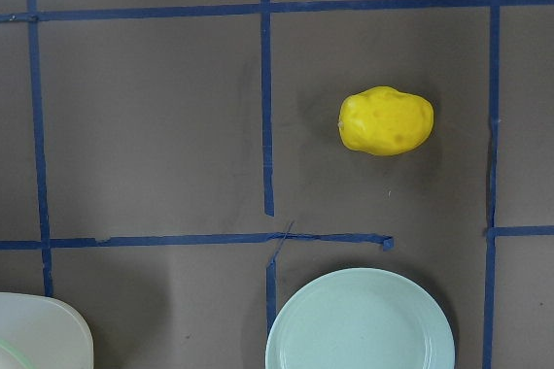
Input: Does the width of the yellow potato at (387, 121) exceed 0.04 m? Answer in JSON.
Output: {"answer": true}
